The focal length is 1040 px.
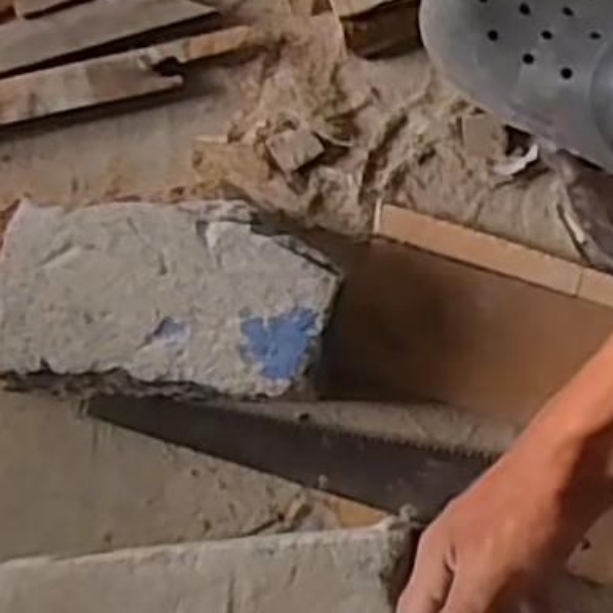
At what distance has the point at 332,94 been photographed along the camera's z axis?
0.696 meters

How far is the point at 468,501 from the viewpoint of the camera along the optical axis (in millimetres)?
450

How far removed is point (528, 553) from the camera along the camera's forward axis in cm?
42.8

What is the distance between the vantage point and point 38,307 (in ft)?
2.088

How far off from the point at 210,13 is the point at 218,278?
195 mm

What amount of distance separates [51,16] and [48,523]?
1.085ft

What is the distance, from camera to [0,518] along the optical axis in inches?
27.77

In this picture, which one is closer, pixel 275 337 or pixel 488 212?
pixel 275 337

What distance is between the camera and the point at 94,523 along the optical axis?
0.689 meters

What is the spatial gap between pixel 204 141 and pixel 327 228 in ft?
0.339

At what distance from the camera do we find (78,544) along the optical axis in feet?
2.269

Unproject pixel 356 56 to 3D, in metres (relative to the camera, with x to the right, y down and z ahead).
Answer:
(0.034, -0.169, 0.699)

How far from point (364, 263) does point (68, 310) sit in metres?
0.181

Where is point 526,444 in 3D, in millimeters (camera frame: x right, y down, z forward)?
(93, 58, 432)

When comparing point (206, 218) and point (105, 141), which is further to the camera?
point (105, 141)

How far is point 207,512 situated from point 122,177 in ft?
0.754

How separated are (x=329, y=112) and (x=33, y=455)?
0.294 meters

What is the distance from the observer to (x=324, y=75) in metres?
0.700

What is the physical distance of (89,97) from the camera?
2.314 ft

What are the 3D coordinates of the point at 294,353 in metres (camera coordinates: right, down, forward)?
(-0.006, 0.027, 0.608)

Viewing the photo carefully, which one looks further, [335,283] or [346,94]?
[346,94]
